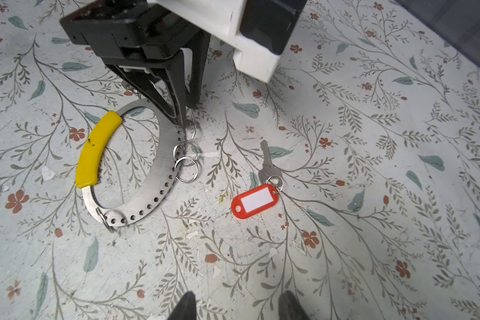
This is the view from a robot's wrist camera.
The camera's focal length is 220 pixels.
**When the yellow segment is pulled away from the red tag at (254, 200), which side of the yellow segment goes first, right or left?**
Left.

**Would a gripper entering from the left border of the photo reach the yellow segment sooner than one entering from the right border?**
Yes.

